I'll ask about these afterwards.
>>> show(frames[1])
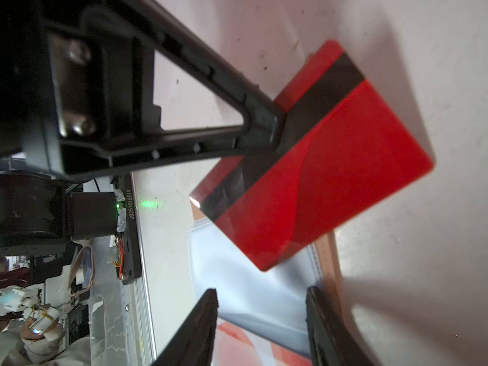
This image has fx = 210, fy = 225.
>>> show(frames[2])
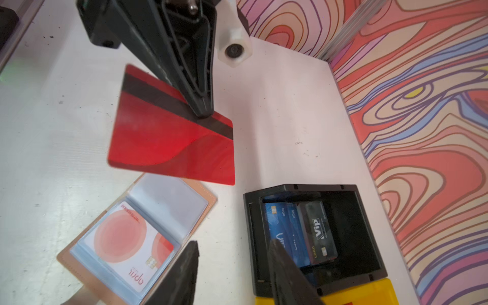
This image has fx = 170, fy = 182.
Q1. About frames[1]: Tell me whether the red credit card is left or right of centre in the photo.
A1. Right

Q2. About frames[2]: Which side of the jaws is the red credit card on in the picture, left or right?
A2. Left

